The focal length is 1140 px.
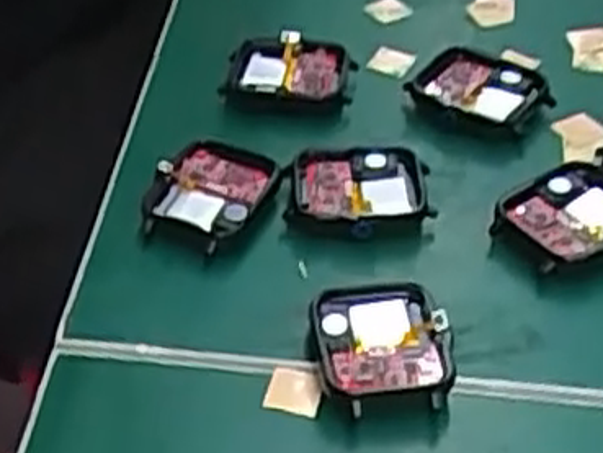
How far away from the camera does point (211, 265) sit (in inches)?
14.52

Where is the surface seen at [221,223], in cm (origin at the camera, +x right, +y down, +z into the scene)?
(-2.6, -0.1, 37.7)

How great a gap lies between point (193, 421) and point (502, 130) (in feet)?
0.548

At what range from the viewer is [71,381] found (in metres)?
0.337

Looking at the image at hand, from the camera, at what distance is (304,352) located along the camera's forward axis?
1.128ft

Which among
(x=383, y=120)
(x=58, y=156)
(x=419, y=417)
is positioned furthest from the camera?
(x=58, y=156)

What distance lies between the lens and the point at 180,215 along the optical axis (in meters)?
0.384

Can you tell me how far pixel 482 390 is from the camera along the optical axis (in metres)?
0.336

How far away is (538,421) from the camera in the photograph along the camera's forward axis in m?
0.328

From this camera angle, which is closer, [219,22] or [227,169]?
[227,169]

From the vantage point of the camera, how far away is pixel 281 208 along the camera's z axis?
388 mm

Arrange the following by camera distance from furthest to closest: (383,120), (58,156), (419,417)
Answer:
1. (58,156)
2. (383,120)
3. (419,417)

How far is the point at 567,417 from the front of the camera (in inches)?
12.95

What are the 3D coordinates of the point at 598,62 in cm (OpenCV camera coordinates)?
(11.5, -6.4, 45.8)

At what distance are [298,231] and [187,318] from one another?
0.166 feet

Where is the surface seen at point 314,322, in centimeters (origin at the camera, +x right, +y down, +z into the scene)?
(0.4, 2.8, 33.9)

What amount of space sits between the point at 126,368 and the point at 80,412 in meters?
0.023

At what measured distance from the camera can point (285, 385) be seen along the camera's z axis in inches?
13.17

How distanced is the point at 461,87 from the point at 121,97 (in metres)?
0.251

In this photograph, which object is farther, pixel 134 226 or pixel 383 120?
pixel 383 120

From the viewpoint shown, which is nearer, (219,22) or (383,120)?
(383,120)

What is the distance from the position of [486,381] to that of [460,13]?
19.3 centimetres

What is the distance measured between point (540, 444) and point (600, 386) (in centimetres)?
3.1
